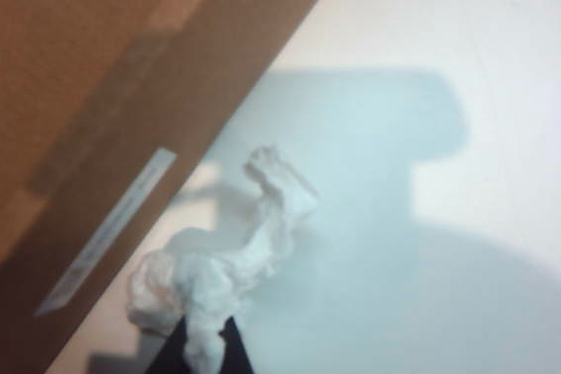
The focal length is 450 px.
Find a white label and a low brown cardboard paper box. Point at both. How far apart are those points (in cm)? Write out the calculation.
White label: at (163, 158), depth ≈ 10.0 cm
Low brown cardboard paper box: at (98, 44), depth ≈ 13.7 cm
Difference across the image ≈ 4.4 cm
Depth difference = 13.7 - 10.0 = 3.7 cm
Straight-line distance = √(difference across the image² + depth difference²) = √(4.4² + 3.7²) = 5.7 cm
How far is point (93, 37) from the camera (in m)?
0.14
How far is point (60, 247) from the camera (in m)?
0.08
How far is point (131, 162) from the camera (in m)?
0.09
